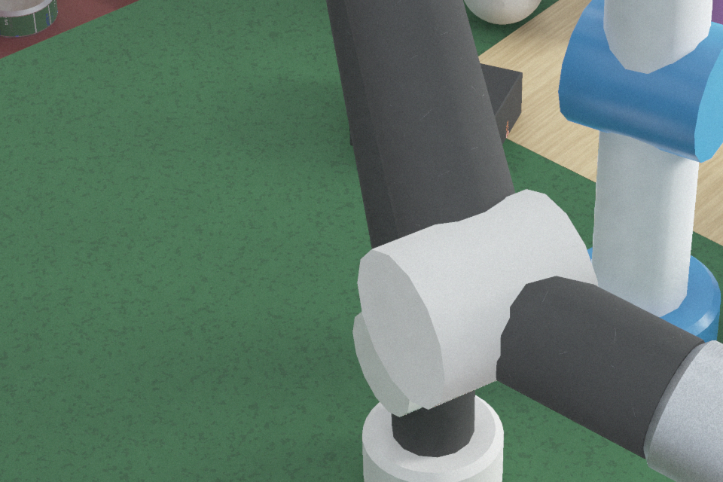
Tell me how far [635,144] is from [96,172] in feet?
1.207

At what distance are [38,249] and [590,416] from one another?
2.106 ft

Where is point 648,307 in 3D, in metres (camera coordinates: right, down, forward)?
(0.147, 0.034, 1.160)

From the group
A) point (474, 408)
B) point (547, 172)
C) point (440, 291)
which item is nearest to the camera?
point (440, 291)

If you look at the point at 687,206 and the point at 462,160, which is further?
the point at 687,206

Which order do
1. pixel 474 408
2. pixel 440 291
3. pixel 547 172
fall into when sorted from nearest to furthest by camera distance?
pixel 440 291, pixel 474 408, pixel 547 172

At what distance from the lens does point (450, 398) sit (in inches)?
27.56

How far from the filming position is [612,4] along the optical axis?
105.5 centimetres

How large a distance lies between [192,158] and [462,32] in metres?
0.589

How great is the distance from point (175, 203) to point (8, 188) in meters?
0.099

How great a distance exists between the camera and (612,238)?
114.0 centimetres

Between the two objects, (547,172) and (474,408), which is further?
(547,172)

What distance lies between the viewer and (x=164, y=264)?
4.134 ft

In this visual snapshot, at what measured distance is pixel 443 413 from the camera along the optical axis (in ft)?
3.522

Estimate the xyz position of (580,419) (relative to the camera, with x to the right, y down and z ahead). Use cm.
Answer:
(6.6, 5.4, 68.8)

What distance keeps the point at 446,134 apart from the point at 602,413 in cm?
10.8

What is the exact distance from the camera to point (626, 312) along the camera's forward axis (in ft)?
2.249

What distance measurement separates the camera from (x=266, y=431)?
115.7cm

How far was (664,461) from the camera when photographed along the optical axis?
67.3 cm

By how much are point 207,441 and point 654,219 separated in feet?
0.827

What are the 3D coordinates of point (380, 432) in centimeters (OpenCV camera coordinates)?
(0.9, 9.3, 110.5)

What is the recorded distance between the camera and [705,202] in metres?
1.292

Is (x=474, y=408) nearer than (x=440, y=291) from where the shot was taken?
No
